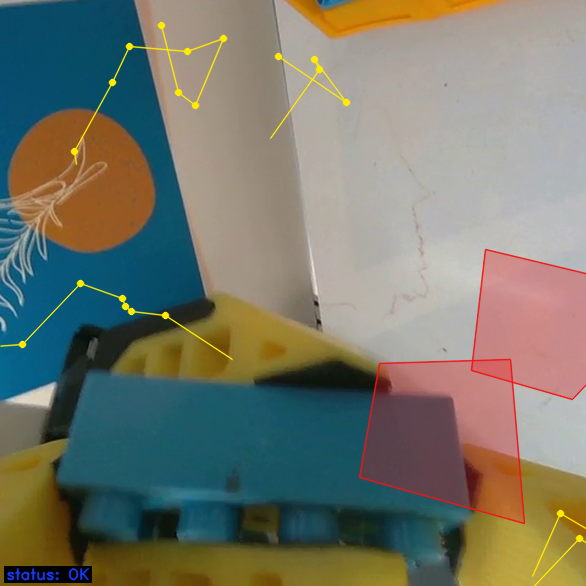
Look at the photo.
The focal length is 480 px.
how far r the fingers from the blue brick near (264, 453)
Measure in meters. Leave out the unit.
0.023
